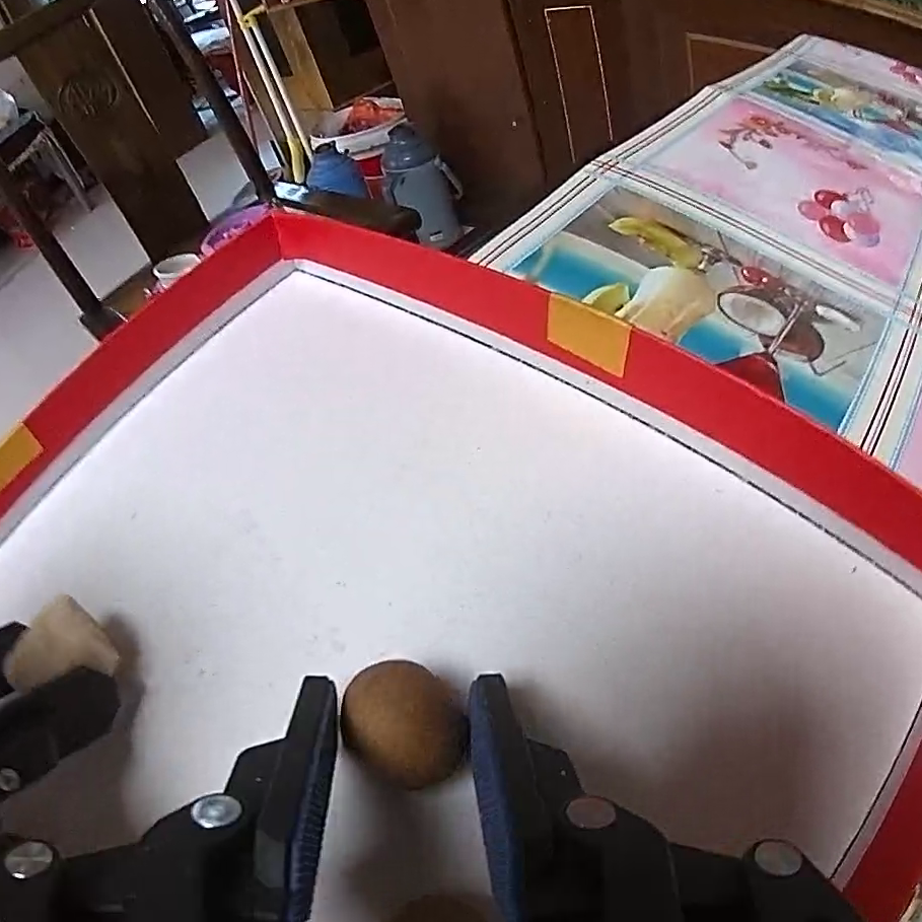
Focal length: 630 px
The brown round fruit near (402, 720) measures 0.026 metres across.
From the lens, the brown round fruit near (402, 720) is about 0.109 metres away.
